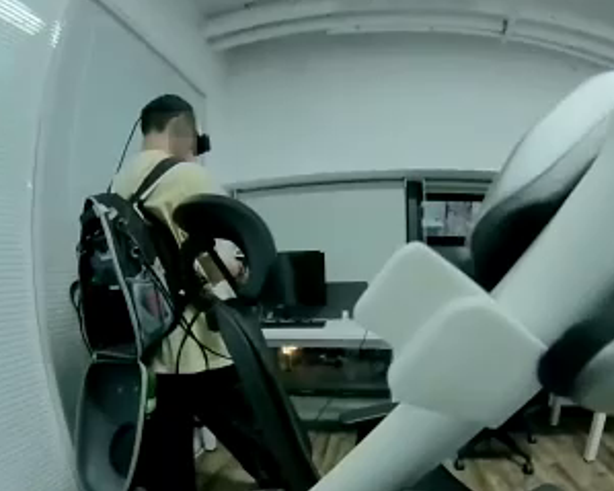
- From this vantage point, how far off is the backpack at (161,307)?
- About 0.80 m
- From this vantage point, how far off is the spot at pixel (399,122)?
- About 2.17 m
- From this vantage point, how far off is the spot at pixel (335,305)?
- About 2.05 m
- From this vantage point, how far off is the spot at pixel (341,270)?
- About 2.27 m
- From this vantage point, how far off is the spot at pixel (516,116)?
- About 2.00 m
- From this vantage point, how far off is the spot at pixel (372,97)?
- About 2.23 m
